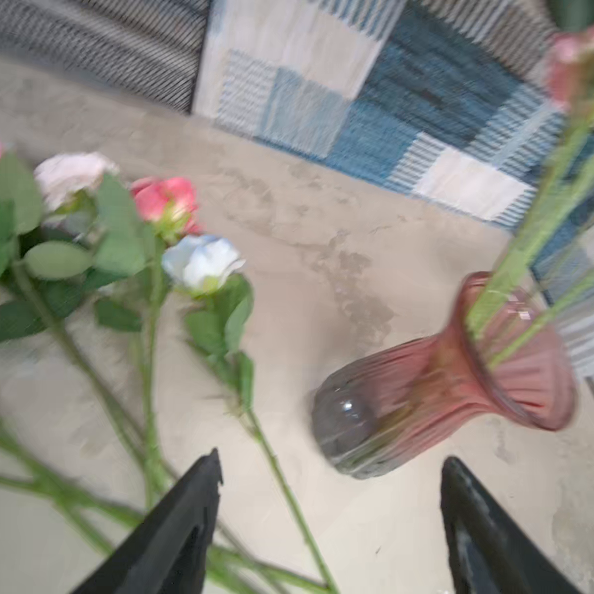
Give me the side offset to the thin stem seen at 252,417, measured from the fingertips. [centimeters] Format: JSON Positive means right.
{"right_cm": -7.3}

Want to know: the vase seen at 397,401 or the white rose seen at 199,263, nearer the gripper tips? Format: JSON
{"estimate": "vase"}

